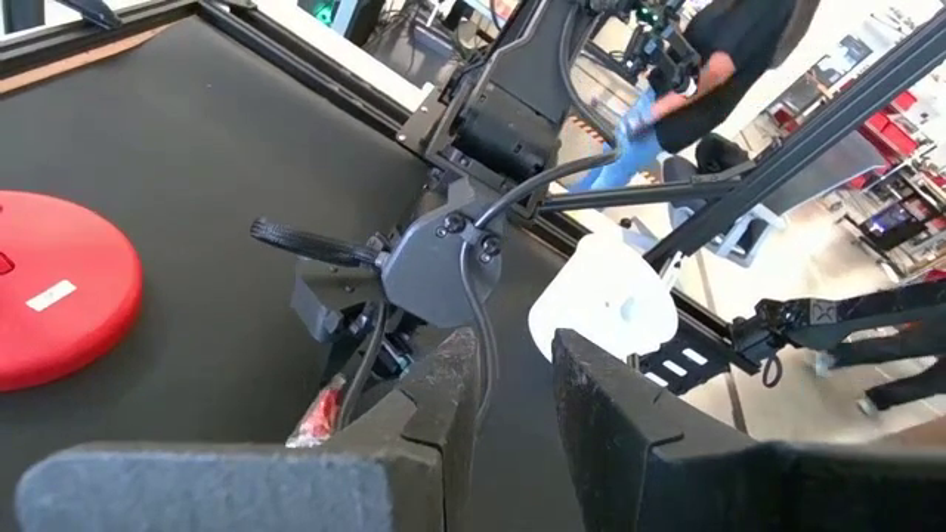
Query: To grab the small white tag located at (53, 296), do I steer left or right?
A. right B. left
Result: B. left
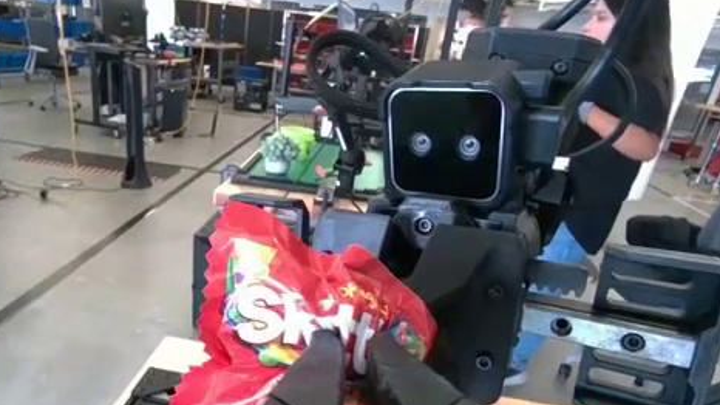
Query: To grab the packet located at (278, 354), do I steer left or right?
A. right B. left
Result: B. left
